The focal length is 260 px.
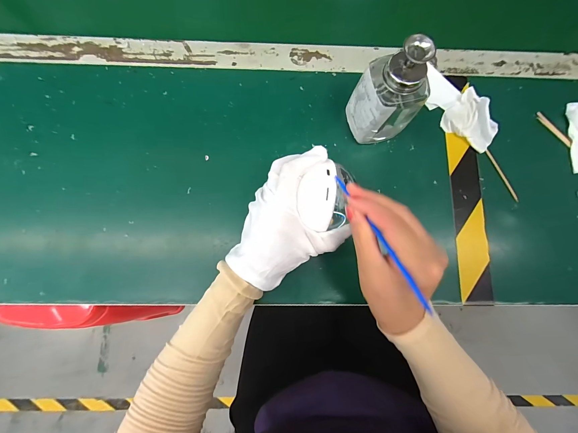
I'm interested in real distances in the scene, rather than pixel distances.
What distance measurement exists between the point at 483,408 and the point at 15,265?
509 mm

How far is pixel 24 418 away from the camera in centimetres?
94.3

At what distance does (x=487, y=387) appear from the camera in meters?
0.251

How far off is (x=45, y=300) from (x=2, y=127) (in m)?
0.228

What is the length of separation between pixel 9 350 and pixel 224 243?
128.8cm

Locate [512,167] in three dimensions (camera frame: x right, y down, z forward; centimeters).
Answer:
(38.2, -8.4, 45.0)

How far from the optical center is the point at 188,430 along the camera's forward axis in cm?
25.3

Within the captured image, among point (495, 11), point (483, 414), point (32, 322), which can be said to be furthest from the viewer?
point (495, 11)

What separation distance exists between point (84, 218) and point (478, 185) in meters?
0.487

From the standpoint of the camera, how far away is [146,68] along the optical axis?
0.348 m

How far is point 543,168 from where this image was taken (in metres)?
0.398

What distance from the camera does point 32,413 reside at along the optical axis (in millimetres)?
946

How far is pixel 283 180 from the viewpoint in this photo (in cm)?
24.0

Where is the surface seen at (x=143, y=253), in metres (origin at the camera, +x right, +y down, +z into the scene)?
(-0.170, 0.043, 0.306)

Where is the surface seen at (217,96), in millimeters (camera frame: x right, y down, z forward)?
(-94, -157, 344)

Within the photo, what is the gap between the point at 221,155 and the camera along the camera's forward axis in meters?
0.329

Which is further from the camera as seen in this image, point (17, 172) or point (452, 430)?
point (17, 172)

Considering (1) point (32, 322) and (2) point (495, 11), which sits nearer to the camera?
(1) point (32, 322)

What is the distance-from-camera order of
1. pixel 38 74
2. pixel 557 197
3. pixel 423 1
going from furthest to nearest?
pixel 423 1 > pixel 557 197 > pixel 38 74

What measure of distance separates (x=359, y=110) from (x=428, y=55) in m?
0.087

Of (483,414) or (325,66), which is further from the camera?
(325,66)

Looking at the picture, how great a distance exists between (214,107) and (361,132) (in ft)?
0.620

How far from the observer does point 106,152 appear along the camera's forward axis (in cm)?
32.4
